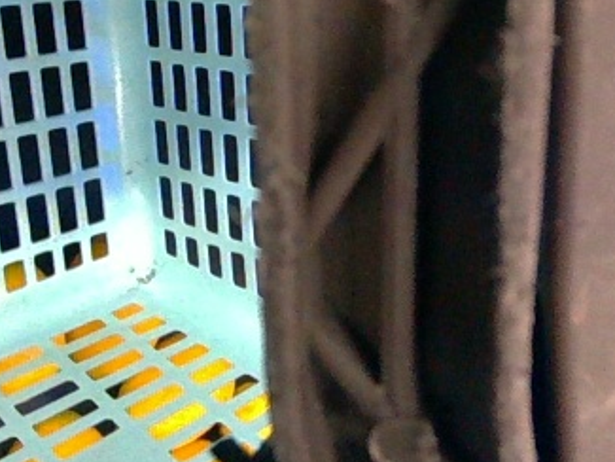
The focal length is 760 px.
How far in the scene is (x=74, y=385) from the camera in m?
0.31

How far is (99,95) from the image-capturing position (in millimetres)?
341

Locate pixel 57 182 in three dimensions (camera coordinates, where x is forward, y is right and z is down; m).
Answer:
(0.341, -0.109, -0.022)

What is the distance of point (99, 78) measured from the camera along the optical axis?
1.110ft

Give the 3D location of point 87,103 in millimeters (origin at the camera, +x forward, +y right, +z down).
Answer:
(339, -97, -57)

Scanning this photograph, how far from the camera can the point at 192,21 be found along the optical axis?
11.98 inches

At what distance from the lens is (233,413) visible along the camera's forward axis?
0.29 meters

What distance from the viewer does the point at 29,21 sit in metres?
0.31

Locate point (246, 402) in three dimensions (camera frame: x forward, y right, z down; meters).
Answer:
(0.297, -0.022, 0.064)

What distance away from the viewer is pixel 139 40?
1.087 ft

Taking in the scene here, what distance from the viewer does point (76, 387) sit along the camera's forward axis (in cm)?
30.8

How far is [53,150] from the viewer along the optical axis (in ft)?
1.10
